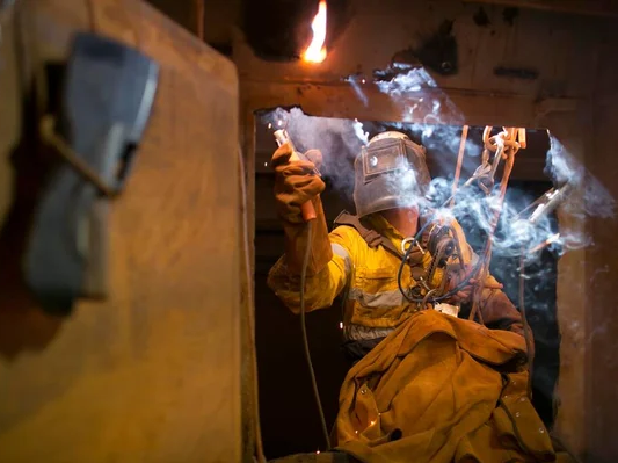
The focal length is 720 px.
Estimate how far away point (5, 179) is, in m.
1.32
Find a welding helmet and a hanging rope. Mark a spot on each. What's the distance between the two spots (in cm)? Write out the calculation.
Welding helmet: at (390, 174), depth: about 301.5 cm
Hanging rope: at (459, 163), depth: about 309.2 cm
Gap across the image: about 31.2 cm
Depth gap = 309.2 - 301.5 = 7.7 cm
Distance = sqrt(gap across the image^2 + depth gap^2) = sqrt(31.2^2 + 7.7^2) = 32.1 cm
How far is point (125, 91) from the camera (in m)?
1.39
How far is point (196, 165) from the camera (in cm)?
157.0
